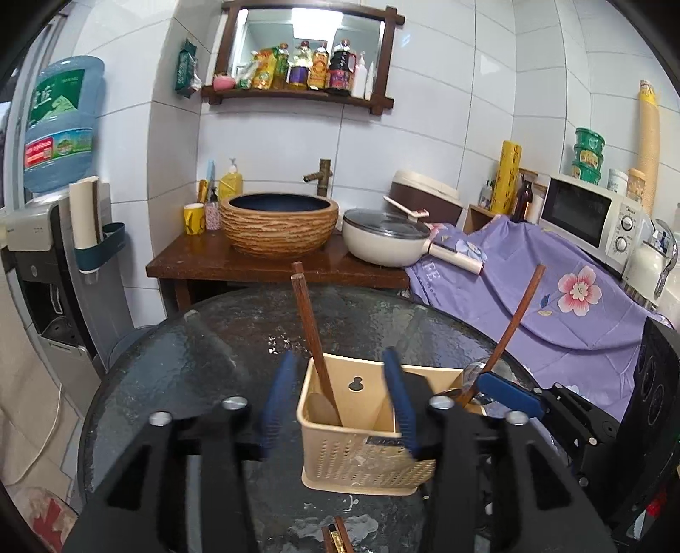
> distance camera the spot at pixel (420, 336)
about 50.7 cm
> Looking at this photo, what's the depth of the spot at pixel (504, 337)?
about 17.1 cm
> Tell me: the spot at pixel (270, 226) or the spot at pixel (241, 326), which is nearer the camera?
the spot at pixel (241, 326)
